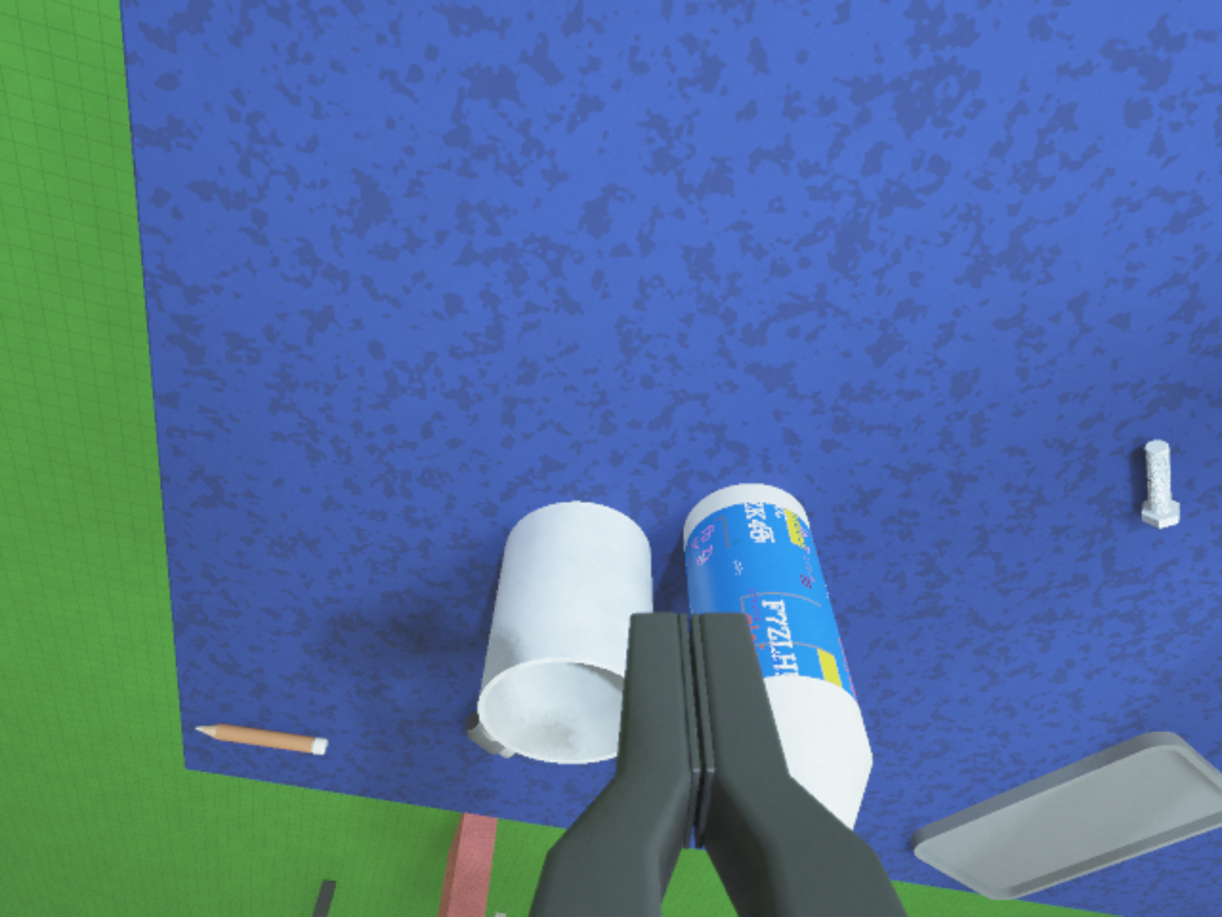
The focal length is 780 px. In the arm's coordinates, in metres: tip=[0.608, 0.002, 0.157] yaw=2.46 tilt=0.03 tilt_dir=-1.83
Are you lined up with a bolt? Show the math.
Bolt: pixel (1159, 488)
Where the gripper would land: (646, 140)
Offset right in the picture ≈ 0.266 m
Offset up in the picture ≈ -0.167 m
Picture right, in the arm's axes = (cos(yaw), sin(yaw)) = (cos(2.46), sin(2.46)) = (-0.777, 0.630)
Picture up, in the arm's axes = (-sin(yaw), cos(yaw)) = (-0.630, -0.777)
Move = offset right × picture right + offset up × picture up = 0.266 × (-0.777, 0.630) + (-0.167) × (-0.630, -0.777) = (-0.101, 0.297) m
New position = tip + move = (0.608, 0.002) + (-0.101, 0.297) = (0.507, 0.299) m
Distance to move = √((-0.101)² + 0.297²) = 0.314 m
Lined up (within 0.02 m)? 0.314 ≥ 0.02, so no
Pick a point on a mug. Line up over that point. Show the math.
Mug: pixel (564, 616)
Where the gripper would land: (646, 140)
Offset right in the picture ≈ -0.035 m
Offset up in the picture ≈ -0.190 m
Picture right, in the arm's axes = (cos(yaw), sin(yaw)) = (cos(2.46), sin(2.46)) = (-0.777, 0.630)
Picture up, in the arm's axes = (-sin(yaw), cos(yaw)) = (-0.630, -0.777)
Move = offset right × picture right + offset up × picture up = -0.035 × (-0.777, 0.630) + (-0.190) × (-0.630, -0.777) = (0.147, 0.126) m
New position = tip + move = (0.608, 0.002) + (0.147, 0.126) = (0.755, 0.128) m
Distance to move = √(0.147² + 0.126²) = 0.194 m
Lined up to begin with (within 0.02 m)? 0.194 ≥ 0.02, so no
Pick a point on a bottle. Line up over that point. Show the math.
Bottle: pixel (789, 627)
Where the gripper would land: (646, 140)
Offset right in the picture ≈ 0.064 m
Offset up in the picture ≈ -0.176 m
Picture right, in the arm's axes = (cos(yaw), sin(yaw)) = (cos(2.46), sin(2.46)) = (-0.777, 0.630)
Picture up, in the arm's axes = (-sin(yaw), cos(yaw)) = (-0.630, -0.777)
Move = offset right × picture right + offset up × picture up = 0.064 × (-0.777, 0.630) + (-0.176) × (-0.630, -0.777) = (0.061, 0.177) m
New position = tip + move = (0.608, 0.002) + (0.061, 0.177) = (0.669, 0.179) m
Distance to move = √(0.061² + 0.177²) = 0.187 m
Lined up to begin with (within 0.02 m)? 0.187 ≥ 0.02, so no
